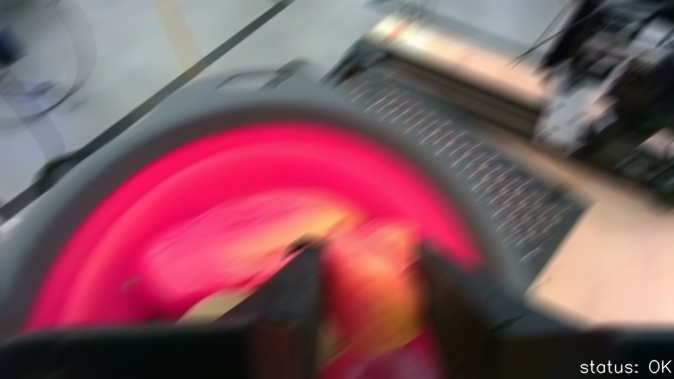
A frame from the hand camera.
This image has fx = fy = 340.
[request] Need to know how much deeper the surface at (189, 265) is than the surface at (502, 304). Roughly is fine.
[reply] About 84 mm.
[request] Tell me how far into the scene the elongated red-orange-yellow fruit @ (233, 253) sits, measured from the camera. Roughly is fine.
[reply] It's about 152 mm away.
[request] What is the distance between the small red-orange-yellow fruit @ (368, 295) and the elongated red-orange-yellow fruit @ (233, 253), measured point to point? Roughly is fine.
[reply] 88 mm
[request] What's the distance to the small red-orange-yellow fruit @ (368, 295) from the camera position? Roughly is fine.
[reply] About 83 mm from the camera.
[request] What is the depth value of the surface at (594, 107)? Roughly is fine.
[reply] 491 mm, roughly.
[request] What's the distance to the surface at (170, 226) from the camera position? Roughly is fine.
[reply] 165 mm or so.
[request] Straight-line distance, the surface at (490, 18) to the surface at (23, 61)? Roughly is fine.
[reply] Straight line: 2795 mm.
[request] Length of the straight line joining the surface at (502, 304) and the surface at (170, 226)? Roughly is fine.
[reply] roughly 152 mm
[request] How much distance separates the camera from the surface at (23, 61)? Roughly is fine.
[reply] 1817 mm from the camera.
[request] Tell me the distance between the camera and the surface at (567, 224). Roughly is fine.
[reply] About 242 mm.
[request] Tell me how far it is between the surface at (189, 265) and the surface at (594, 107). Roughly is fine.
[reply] About 576 mm apart.
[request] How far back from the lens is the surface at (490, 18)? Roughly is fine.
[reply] It's roughly 2281 mm from the lens.
